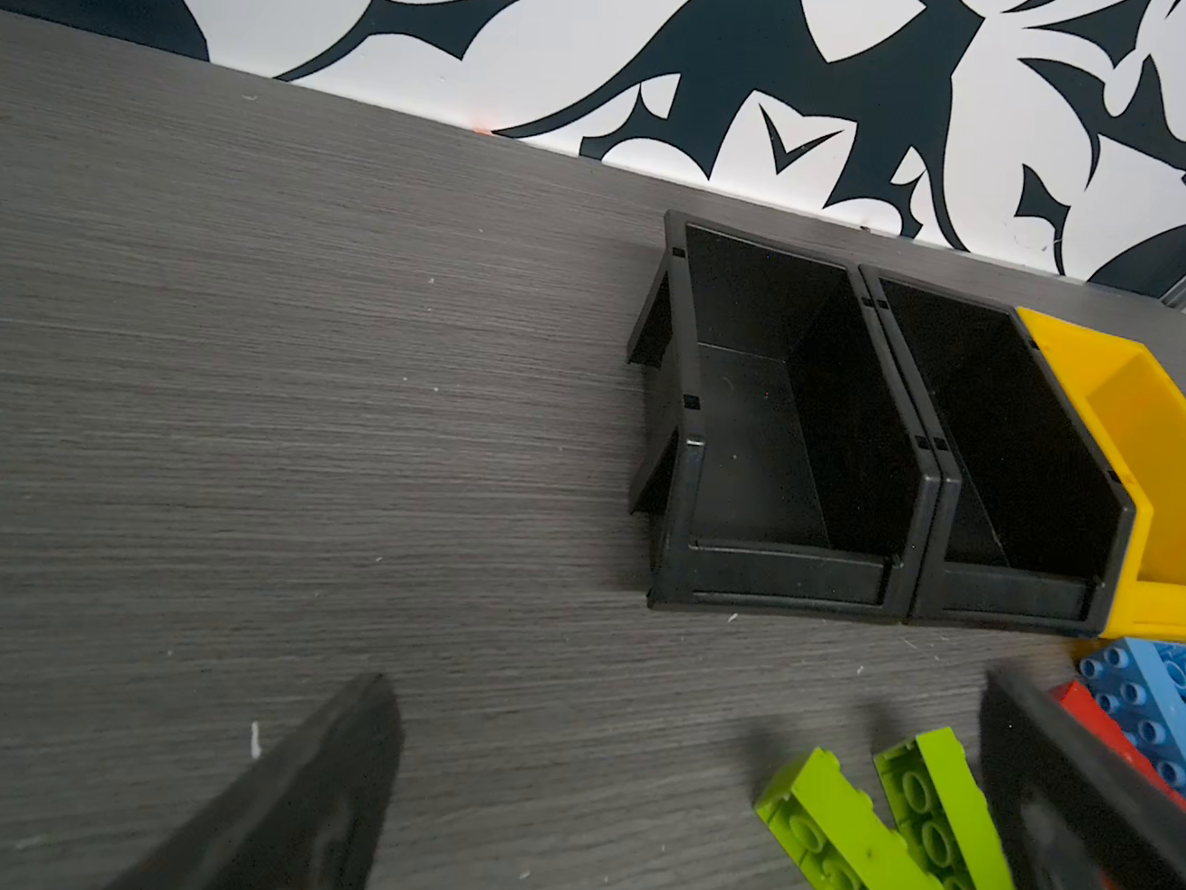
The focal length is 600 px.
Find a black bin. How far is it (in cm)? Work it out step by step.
Location: (789, 481)
Opposite edges: (772, 608), (794, 250)
Span in pixels = sqrt((794 - 772)^2 + (608 - 250)^2) = 359 px
True span: about 19.0 cm
Distance = focal length * true span / span in pixels = 600 * 19.0 / 359 = 31.8 cm
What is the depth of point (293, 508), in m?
0.247
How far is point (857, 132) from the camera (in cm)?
55.7
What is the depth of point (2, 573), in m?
0.202
